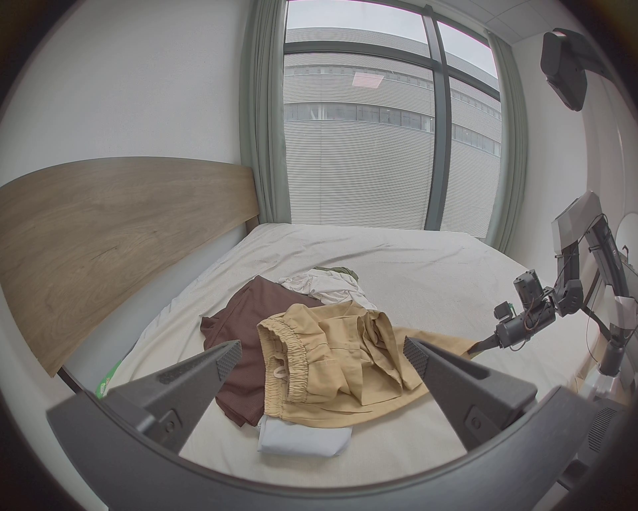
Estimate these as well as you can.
[INFO] camera-to-pixel x=378, y=104 distance: 44.1 inches
[INFO] excess range of pixel x=354, y=234 relative to pixel x=363, y=287: 22.3 inches
[INFO] sensor-to-pixel x=403, y=163 distance: 51.7 inches
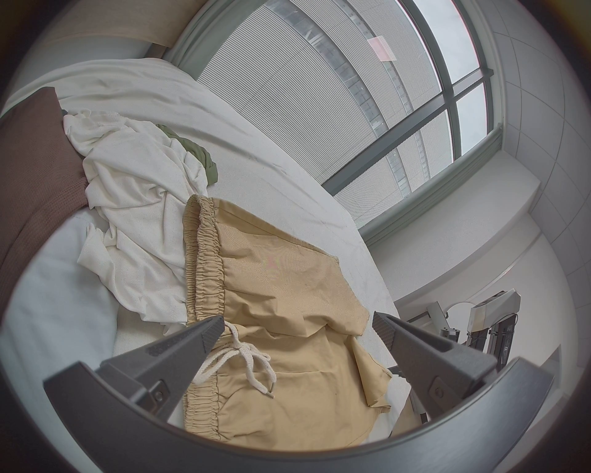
[INFO] camera-to-pixel x=259, y=358 distance: 5.8 inches
[INFO] sensor-to-pixel x=319, y=112 distance: 38.2 inches
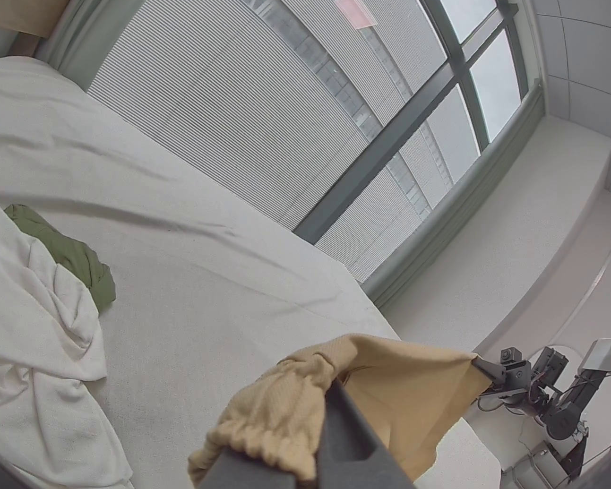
[INFO] camera-to-pixel x=338, y=274 distance: 51.1 inches
[INFO] sensor-to-pixel x=180, y=406 distance: 8.4 inches
